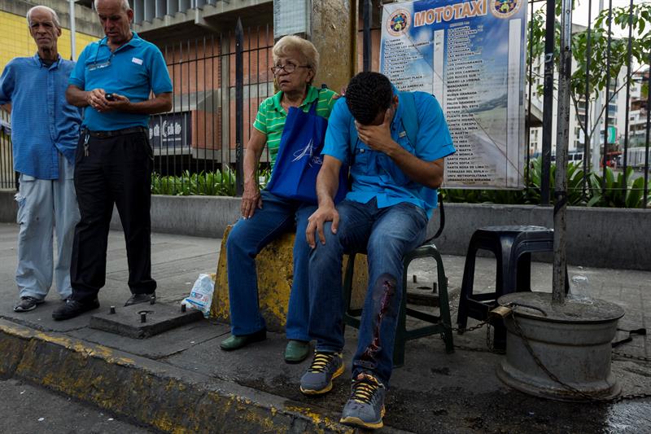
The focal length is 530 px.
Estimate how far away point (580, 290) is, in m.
4.113
